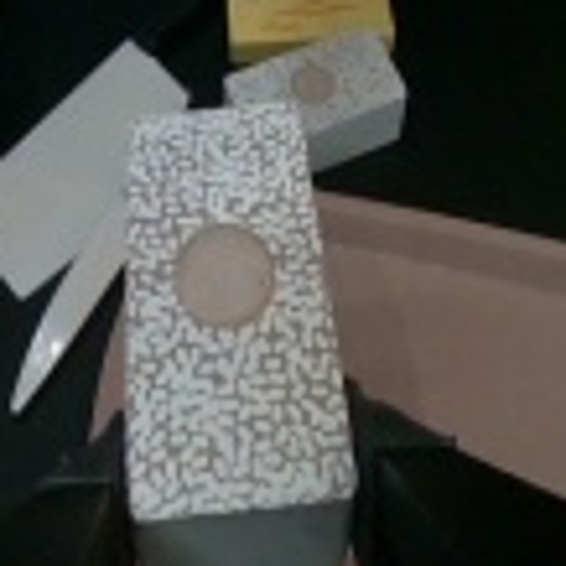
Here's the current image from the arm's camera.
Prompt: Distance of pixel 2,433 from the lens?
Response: 30.5 cm.

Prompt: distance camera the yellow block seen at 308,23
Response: 38.6 cm.

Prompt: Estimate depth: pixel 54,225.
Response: 34.4 cm.

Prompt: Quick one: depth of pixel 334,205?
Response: 34.3 cm.

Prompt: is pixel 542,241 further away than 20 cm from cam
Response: Yes.

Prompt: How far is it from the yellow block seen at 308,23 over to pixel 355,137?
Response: 5.3 cm.

